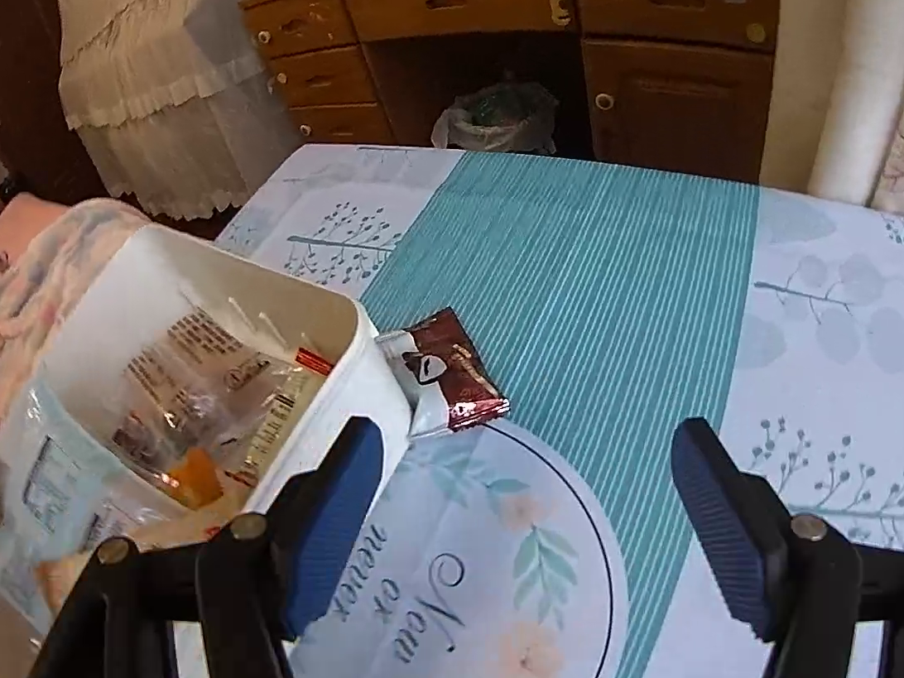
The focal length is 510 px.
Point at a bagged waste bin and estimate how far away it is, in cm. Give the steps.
Location: (497, 118)
Edges: (441, 114), (554, 118)
Apparent size = √((554 − 441)² + (118 − 114)²) = 113 px
Real size ≈ 29.4 cm
Depth = focal length × real size / apparent size = 510 × 29.4 / 113 = 132.7 cm
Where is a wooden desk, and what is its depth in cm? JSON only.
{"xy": [526, 2], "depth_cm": 77.1}
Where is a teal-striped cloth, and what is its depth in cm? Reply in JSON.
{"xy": [608, 259], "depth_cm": 30.8}
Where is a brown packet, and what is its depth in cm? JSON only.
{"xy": [455, 375], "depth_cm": 25.8}
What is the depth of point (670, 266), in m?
0.296
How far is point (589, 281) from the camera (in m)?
0.299
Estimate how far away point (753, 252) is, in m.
0.290
